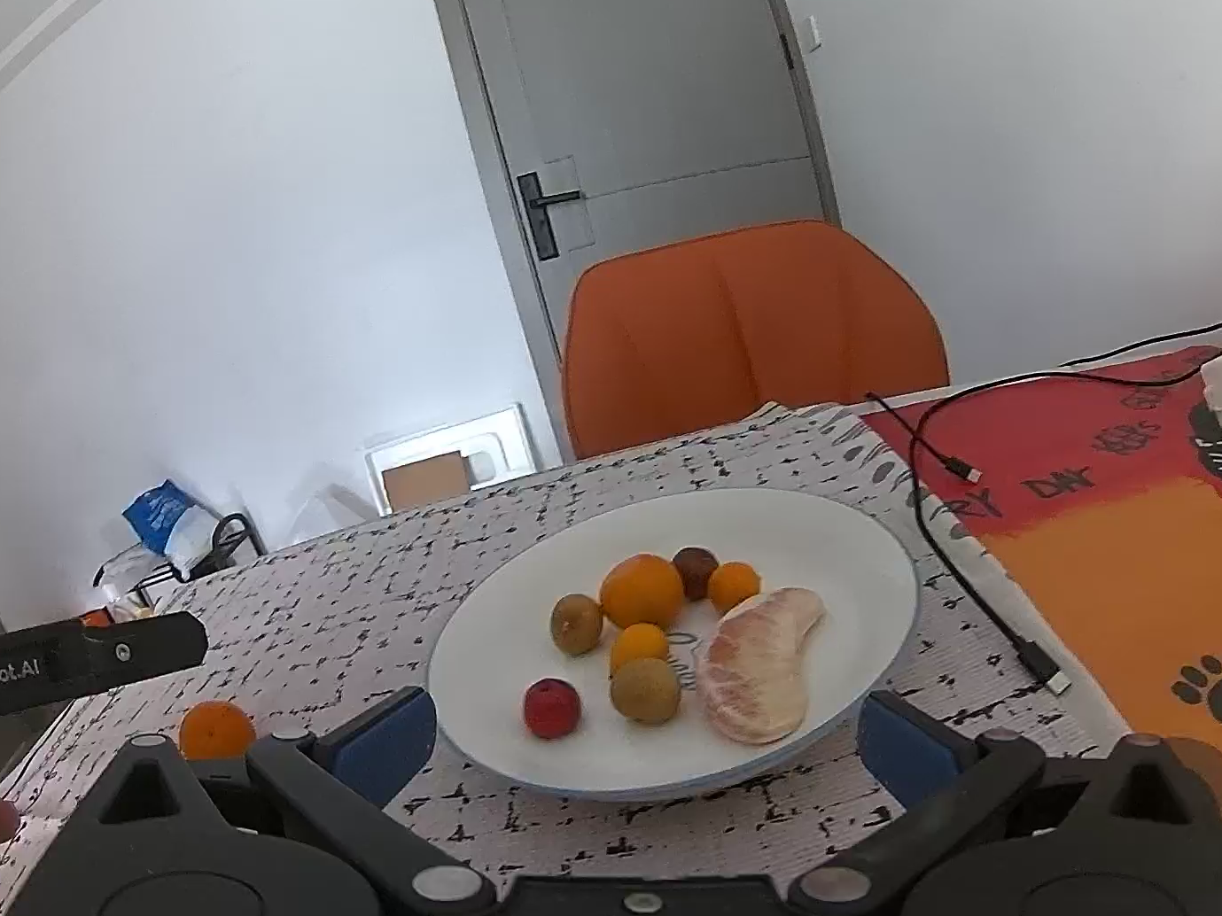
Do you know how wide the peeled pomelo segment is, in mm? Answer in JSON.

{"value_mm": 43}

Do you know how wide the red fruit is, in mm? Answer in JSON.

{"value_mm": 24}

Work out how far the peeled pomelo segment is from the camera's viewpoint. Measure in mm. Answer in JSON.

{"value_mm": 253}

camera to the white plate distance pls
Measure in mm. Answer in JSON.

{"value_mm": 289}

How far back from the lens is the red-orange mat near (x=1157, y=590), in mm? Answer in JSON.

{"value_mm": 249}

